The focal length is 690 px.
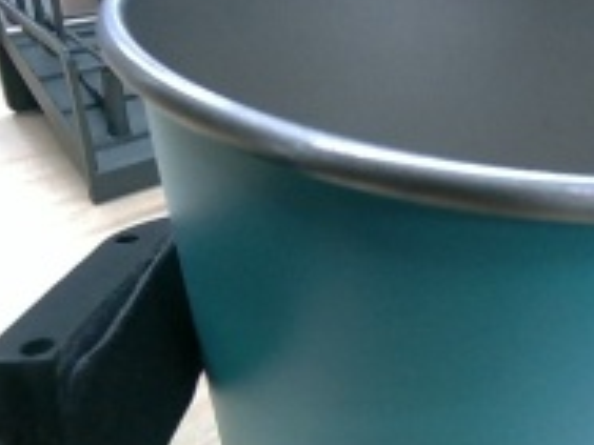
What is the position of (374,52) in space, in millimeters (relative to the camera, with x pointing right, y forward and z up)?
(13, 114, 29)

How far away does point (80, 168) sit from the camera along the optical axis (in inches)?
11.34

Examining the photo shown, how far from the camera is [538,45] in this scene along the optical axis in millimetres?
111

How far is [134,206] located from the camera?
27.7 centimetres

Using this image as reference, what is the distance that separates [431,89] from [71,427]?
3.09 inches

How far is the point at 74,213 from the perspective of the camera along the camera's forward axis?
10.79 inches

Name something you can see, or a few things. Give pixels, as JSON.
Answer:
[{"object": "cup", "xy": [466, 345]}]

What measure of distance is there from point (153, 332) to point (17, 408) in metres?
0.019

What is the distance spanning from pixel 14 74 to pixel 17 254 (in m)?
0.111

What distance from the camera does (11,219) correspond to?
0.889 ft

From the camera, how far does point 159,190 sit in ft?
0.941

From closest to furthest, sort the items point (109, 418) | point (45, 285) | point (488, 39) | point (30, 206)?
point (109, 418)
point (488, 39)
point (45, 285)
point (30, 206)

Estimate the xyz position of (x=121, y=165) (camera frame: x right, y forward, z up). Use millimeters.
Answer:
(-65, 276, 22)

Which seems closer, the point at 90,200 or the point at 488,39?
the point at 488,39

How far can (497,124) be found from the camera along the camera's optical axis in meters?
0.117

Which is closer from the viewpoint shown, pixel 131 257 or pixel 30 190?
pixel 131 257

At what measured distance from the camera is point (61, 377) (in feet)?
0.225
